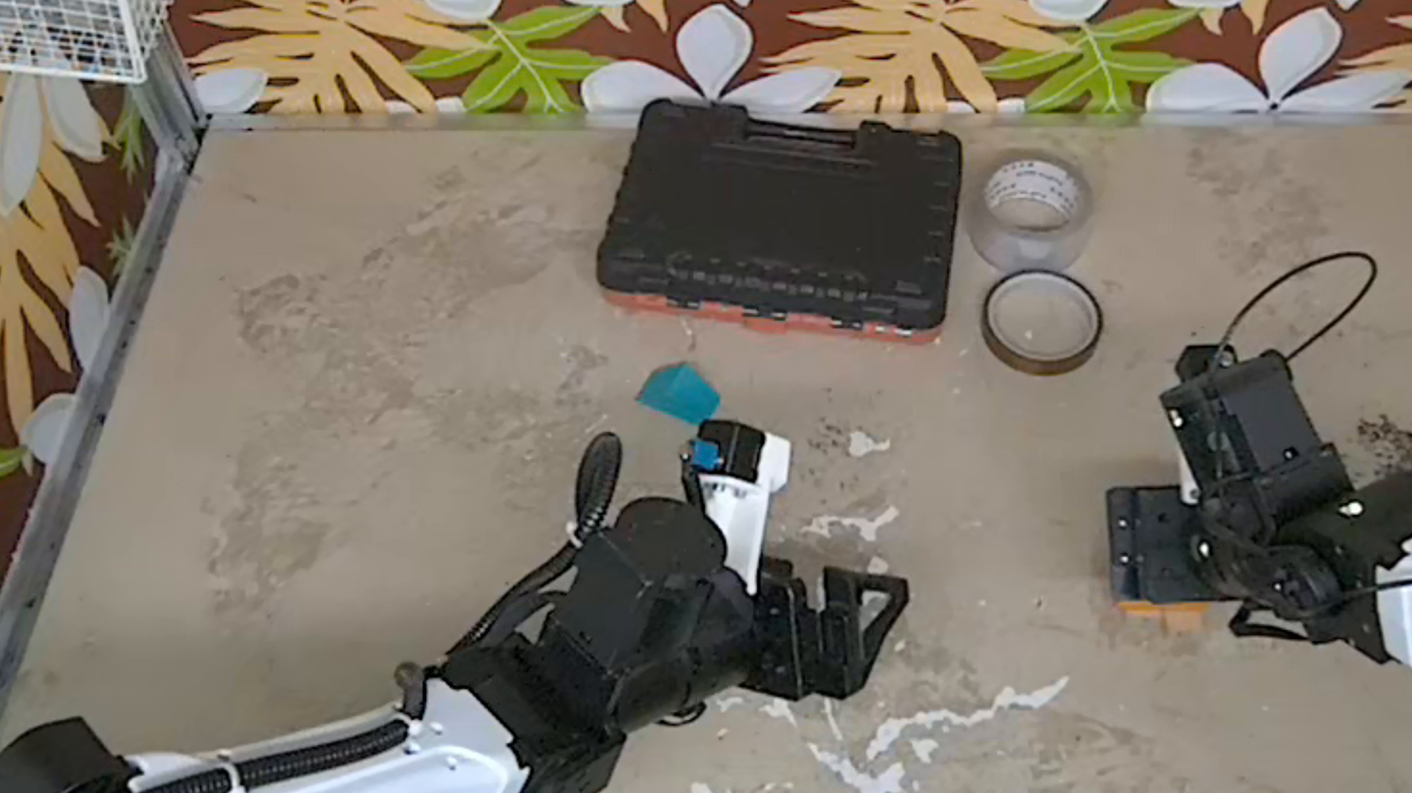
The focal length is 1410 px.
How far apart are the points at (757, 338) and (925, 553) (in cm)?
21.6
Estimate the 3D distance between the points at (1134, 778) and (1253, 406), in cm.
30.9
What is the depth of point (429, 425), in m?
1.038
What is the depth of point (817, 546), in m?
0.977
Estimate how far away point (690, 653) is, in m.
0.719
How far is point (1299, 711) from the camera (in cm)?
90.9
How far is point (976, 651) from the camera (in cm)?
92.7
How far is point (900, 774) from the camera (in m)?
0.880
